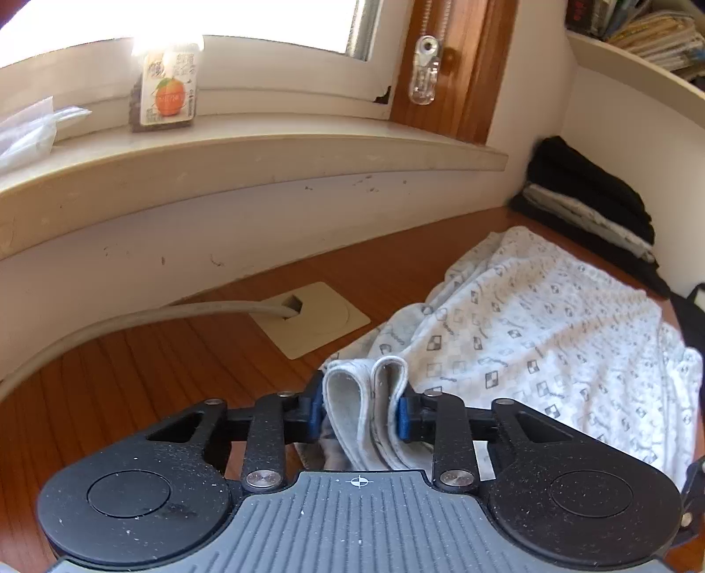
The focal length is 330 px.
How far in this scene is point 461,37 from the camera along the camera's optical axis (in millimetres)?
284

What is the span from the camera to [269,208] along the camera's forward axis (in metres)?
0.220

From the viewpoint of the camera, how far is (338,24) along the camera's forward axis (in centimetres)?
28.2

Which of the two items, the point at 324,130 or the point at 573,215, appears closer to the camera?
the point at 324,130

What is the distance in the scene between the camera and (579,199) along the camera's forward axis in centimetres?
57.1

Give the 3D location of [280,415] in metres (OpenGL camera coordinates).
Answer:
(-0.023, -0.032, -0.088)

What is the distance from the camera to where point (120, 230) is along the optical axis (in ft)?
0.478

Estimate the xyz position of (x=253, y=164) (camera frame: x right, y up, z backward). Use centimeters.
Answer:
(-5.5, 6.9, -15.2)

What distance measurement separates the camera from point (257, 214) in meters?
0.215

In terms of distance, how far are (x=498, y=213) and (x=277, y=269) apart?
44.6 centimetres

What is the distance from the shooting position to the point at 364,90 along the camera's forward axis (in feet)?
1.094

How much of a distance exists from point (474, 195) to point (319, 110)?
0.925 ft

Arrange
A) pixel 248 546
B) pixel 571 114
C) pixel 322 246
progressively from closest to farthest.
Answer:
1. pixel 248 546
2. pixel 322 246
3. pixel 571 114

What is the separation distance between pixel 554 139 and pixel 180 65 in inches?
32.48

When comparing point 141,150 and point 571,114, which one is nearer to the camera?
point 141,150

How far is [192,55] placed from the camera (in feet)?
0.455

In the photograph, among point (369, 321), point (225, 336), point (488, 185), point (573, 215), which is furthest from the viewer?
point (573, 215)

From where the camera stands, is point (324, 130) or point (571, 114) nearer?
point (324, 130)

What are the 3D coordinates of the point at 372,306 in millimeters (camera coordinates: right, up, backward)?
(8, -5, -237)

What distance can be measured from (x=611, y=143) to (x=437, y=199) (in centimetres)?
69.2

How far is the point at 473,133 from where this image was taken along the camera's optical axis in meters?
0.351

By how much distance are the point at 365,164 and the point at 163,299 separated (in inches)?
6.36

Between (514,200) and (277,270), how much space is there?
0.559m
